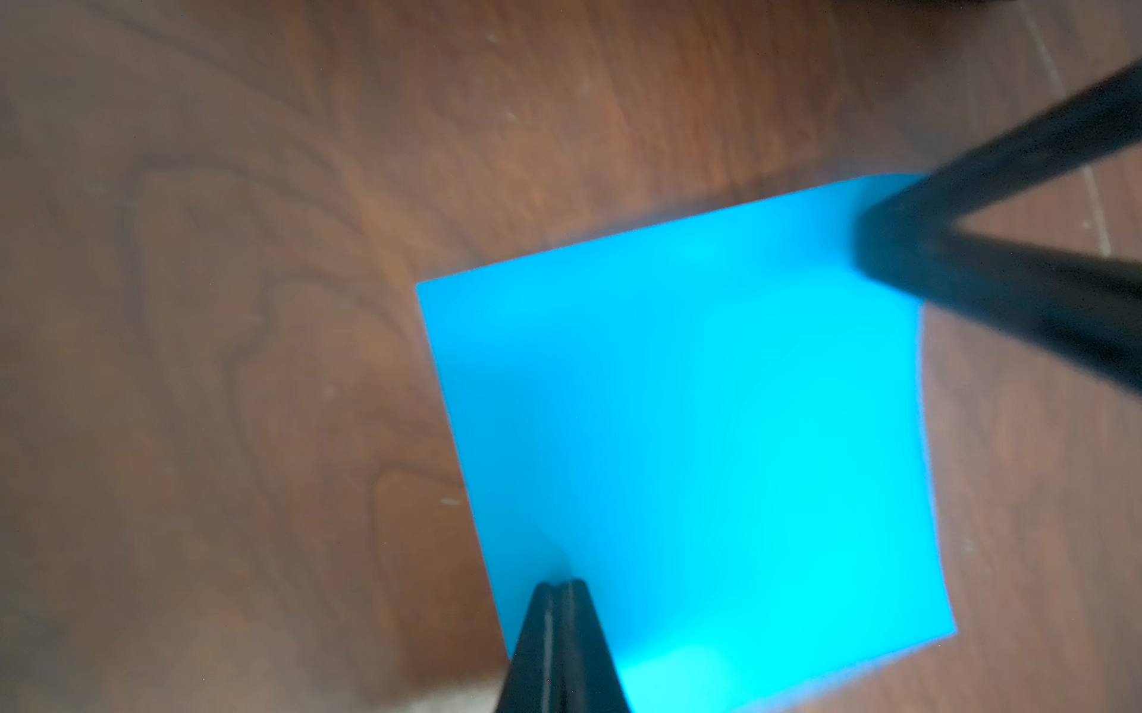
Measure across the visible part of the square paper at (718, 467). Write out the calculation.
Actual size ≈ 12.1 cm
Endpoints: (475, 526), (923, 419)
Size in the image = sqrt((923 - 475)^2 + (526 - 419)^2) = 461 px
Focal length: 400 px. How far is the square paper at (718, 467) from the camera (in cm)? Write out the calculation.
Distance = focal length * actual size / size in the image = 400 * 12.1 / 461 = 10.5 cm
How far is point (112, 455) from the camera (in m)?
0.081
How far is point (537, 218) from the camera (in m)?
0.092
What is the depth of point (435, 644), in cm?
9.3
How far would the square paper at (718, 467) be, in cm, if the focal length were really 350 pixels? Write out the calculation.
Distance = focal length * actual size / size in the image = 350 * 12.1 / 461 = 9.2 cm
